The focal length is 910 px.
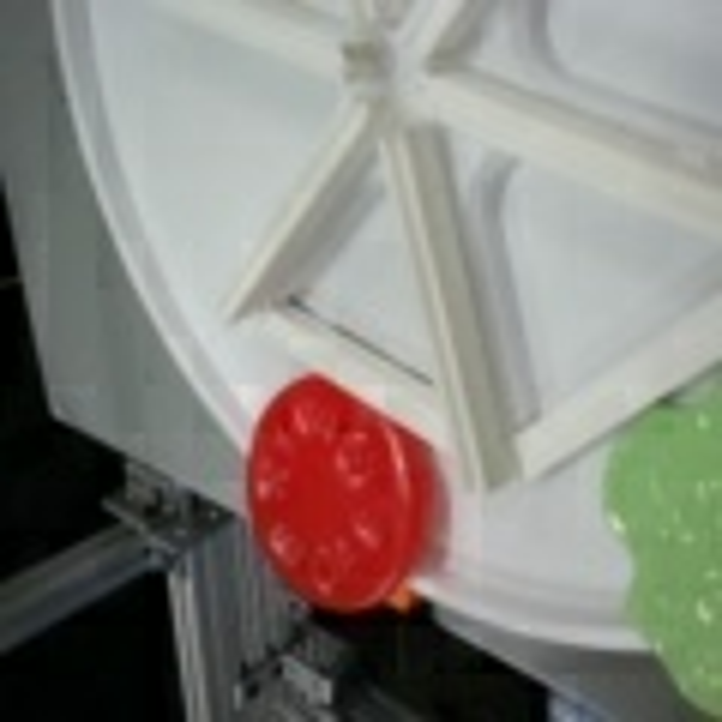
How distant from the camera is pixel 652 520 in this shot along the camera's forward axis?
19.1 cm

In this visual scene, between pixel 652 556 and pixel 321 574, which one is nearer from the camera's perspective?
pixel 652 556

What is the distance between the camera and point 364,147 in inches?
7.79

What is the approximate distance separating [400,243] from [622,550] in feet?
0.290

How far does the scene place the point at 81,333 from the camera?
0.516 meters

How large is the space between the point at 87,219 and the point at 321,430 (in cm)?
29.0

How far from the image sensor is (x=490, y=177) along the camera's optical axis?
0.191m

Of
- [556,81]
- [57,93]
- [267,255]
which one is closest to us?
[556,81]

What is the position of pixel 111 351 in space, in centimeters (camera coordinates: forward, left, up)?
(49.8, 15.2, 2.1)

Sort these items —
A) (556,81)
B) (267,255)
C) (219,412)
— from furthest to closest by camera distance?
(219,412) > (267,255) > (556,81)

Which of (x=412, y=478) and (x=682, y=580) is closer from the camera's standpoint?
(x=682, y=580)

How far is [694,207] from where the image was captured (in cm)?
14.9

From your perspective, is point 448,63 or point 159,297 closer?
point 448,63

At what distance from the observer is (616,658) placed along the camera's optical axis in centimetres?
33.8

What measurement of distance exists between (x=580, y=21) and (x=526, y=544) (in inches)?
4.73

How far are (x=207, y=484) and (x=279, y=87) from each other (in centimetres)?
28.4

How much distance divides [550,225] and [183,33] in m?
0.122

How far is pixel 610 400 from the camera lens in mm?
187

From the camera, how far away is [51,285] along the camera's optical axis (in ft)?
1.729

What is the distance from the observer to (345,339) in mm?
241

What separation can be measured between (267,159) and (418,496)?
9.7 cm

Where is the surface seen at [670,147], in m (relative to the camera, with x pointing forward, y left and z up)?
(0.162, -0.049, 0.043)

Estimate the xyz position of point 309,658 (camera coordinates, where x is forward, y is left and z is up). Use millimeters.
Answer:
(723, 64, -213)
